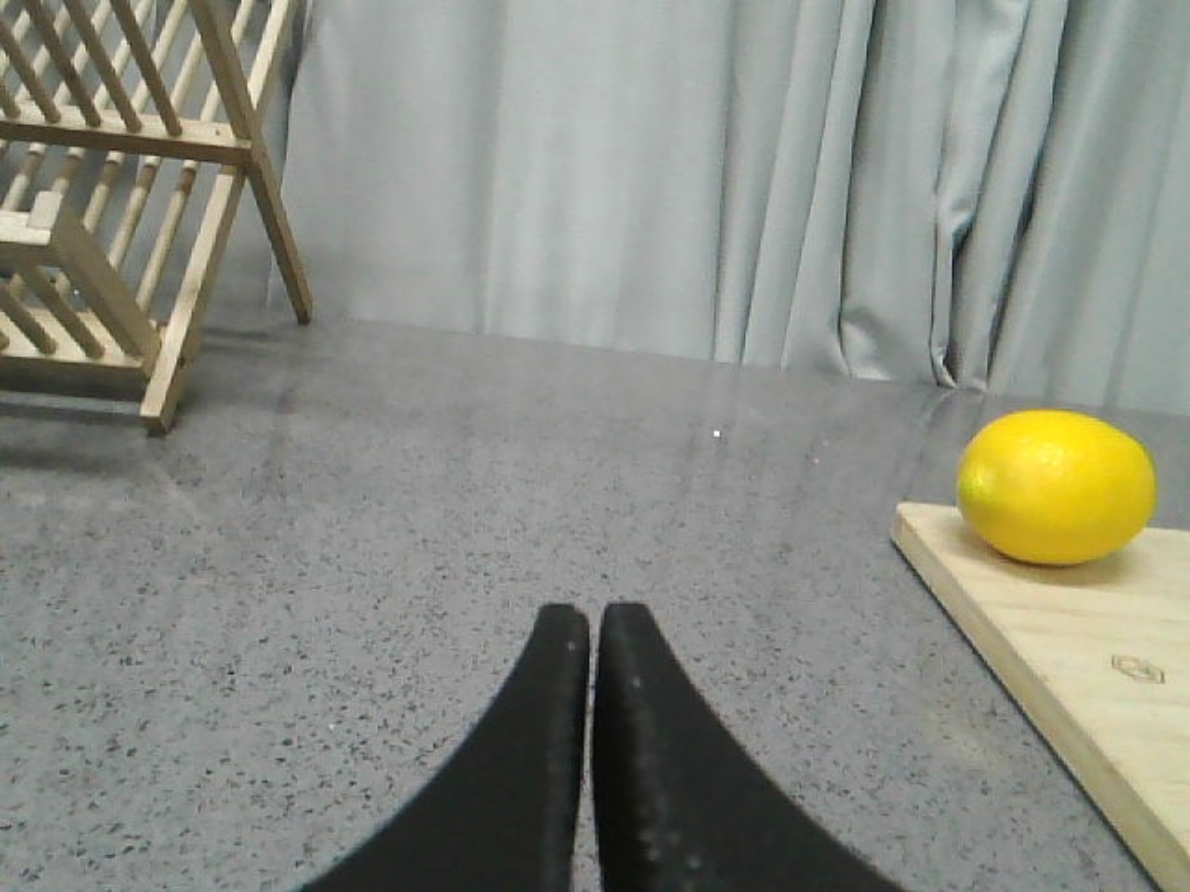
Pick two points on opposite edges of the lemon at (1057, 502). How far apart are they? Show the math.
True size: about 6.6 cm
Endpoints: (1057, 409), (1057, 565)
Size in pixels = 565 - 409 = 156 px
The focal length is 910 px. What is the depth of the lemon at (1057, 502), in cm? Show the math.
Distance from the camera = focal length * true size / size in pixels = 910 * 6.6 / 156 = 38.5 cm
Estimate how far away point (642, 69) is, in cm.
71.0
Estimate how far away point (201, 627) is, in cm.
31.6
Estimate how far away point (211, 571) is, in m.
0.352
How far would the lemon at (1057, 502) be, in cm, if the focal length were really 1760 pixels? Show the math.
Distance from the camera = focal length * true size / size in pixels = 1760 * 6.6 / 156 = 74.5 cm
